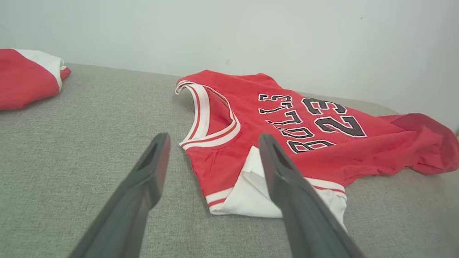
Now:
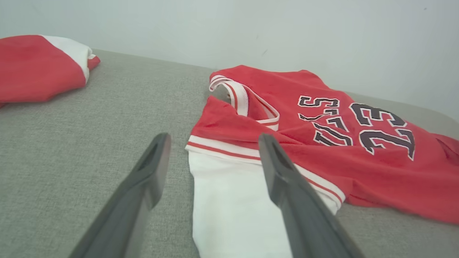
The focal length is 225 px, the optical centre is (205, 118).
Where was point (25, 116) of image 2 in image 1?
[3, 122]
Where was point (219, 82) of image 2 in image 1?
[183, 86]
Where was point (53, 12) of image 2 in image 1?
[18, 28]
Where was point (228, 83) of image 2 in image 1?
[191, 86]
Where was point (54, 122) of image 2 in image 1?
[32, 125]
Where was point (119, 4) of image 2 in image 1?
[86, 19]
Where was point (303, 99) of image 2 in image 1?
[262, 97]
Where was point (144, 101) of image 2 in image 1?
[116, 104]
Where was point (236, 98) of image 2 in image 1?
[199, 99]
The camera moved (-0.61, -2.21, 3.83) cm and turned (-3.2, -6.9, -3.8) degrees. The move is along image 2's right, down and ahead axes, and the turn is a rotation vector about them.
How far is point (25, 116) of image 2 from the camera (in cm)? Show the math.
Match in image 1: (3, 122)
Lens distortion: too large to triangulate
Depth ≈ 23.2 cm
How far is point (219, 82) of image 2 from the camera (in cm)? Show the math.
Match in image 1: (183, 86)
Lens distortion: small
With the camera's turn undone = (183, 86) rotated by (3.2, 6.9, 3.8) degrees = (213, 73)
Shift in y = 73 − 82 = -9 px, too small to triangulate
Depth ≈ 28.3 cm
